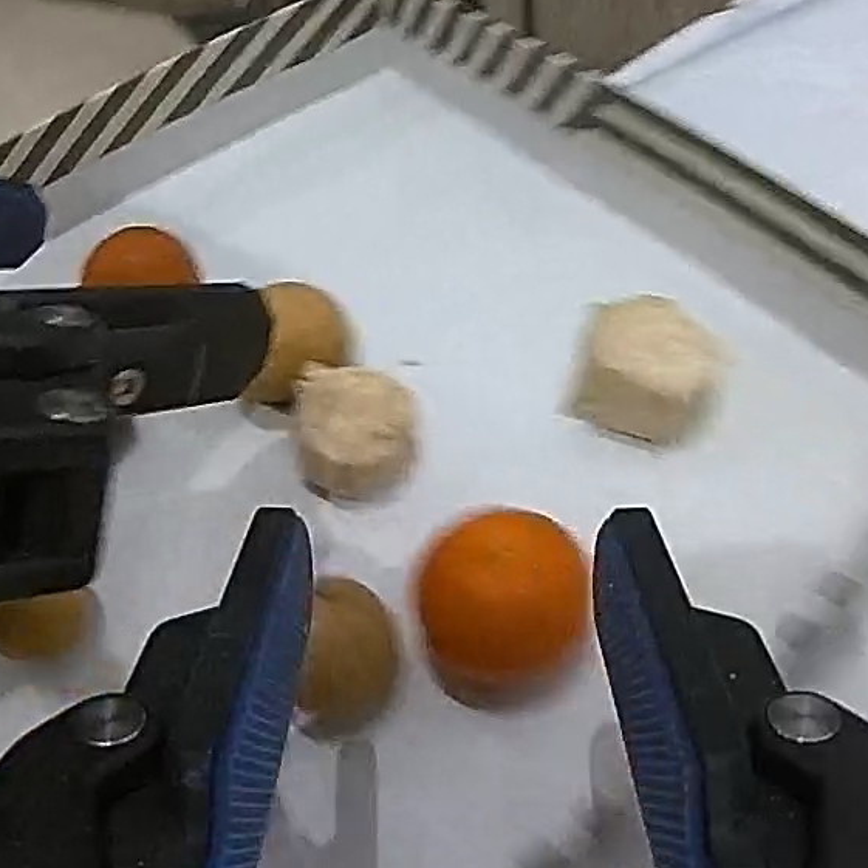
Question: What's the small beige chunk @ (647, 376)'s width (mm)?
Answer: 29 mm.

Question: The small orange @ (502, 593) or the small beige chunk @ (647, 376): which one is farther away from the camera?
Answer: The small beige chunk.

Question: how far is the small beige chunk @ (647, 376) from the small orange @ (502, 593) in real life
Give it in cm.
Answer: 5.9 cm.

